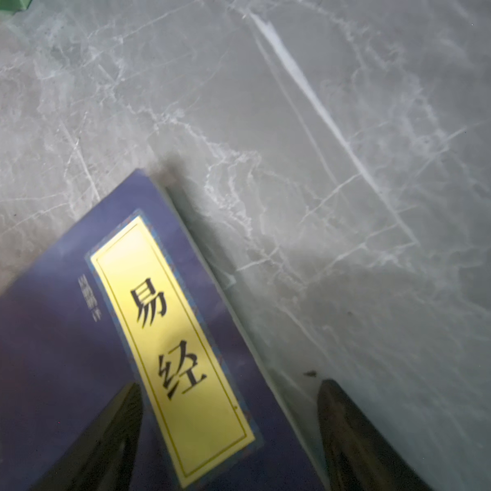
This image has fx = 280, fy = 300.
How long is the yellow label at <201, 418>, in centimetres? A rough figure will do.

Roughly 10 centimetres.

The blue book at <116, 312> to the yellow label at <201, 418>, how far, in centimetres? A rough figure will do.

Close to 5 centimetres.

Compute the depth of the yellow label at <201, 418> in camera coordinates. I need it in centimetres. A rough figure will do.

I'd estimate 10 centimetres.

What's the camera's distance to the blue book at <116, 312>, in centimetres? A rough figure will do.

Maybe 12 centimetres.

